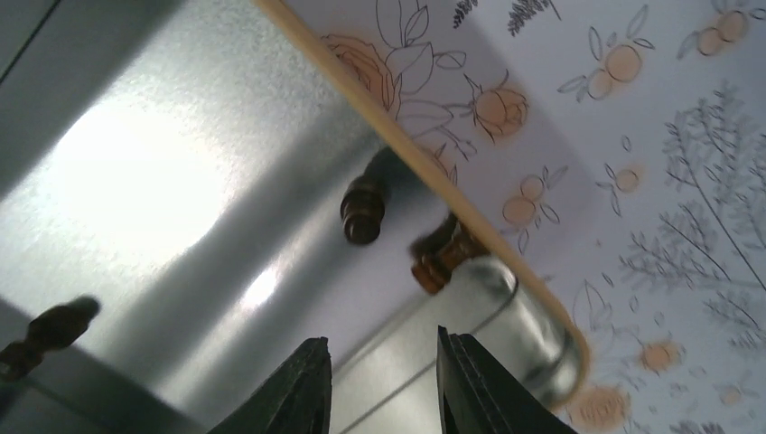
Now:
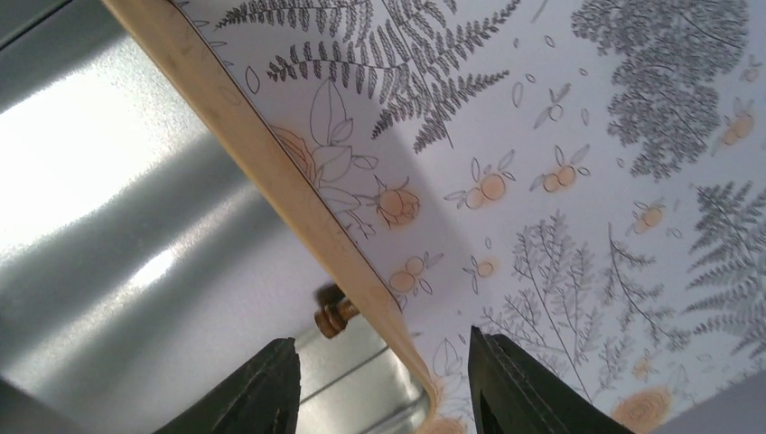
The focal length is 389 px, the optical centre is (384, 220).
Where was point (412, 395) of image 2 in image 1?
[551, 353]
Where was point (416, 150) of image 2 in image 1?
[513, 32]
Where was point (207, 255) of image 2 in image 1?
[288, 205]
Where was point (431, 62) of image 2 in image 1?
out of view
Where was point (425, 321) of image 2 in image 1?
[556, 260]
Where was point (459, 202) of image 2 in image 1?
[578, 92]
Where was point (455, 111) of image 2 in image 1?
out of view
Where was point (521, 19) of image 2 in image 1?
out of view
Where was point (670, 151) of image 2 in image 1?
out of view
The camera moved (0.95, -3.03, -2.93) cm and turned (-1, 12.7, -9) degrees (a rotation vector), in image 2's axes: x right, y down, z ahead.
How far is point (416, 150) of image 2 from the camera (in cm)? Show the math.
Match in image 1: (513, 32)
Lens distortion: small
Corrected for the turn = (513, 32) rotated by (1, -12.7, 9) degrees = (450, 49)
Shift in y = 49 − 150 = -101 px
Pixels from centre = 49 − 220 = -171 px
Depth = (focal length × move down − pixels from centre × move ahead) ÷ shift = (389 × (-3.03) − (-171) × (-2.93)) ÷ (-101) = (-1178.67 − 501.03) ÷ (-101) = -1679.7 ÷ (-101) = 16.6 cm
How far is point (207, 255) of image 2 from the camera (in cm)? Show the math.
Match in image 1: (288, 205)
Lens distortion: small
Corrected for the turn = (288, 205) rotated by (1, -12.7, 9) degrees = (194, 173)
Shift in y = 173 − 255 = -82 px
Pixels from centre = 173 − 220 = -47 px
Depth = (focal length × move down − pixels from centre × move ahead) ÷ shift = (389 × (-3.03) − (-47) × (-2.93)) ÷ (-82) = (-1178.67 − 137.71) ÷ (-82) = -1316.38 ÷ (-82) = 16.1 cm
